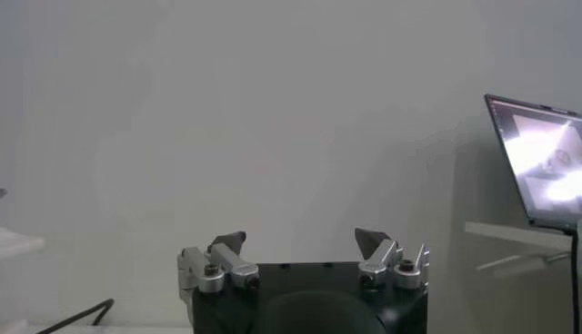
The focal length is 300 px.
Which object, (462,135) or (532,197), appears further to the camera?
(462,135)

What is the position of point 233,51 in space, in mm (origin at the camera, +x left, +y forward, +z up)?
(109, 543, 220)

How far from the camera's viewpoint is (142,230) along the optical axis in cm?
50.2

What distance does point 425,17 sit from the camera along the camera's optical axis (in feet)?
2.03

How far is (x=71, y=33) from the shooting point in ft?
1.65

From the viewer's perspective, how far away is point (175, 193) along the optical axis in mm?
514

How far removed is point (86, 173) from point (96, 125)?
3.25 inches

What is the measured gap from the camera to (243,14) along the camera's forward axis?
54.8 centimetres

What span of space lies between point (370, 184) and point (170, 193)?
362 millimetres

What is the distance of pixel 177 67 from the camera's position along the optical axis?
52.6cm

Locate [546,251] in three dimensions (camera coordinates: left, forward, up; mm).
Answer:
(-362, 423, -114)

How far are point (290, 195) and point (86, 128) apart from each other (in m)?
0.36

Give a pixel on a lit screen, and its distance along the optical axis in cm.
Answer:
(540,158), 53.6 cm

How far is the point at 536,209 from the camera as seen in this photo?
472mm

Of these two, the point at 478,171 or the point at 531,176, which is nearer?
the point at 531,176

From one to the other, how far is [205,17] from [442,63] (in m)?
0.48

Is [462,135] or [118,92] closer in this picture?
[118,92]

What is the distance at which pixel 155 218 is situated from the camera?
19.94 inches
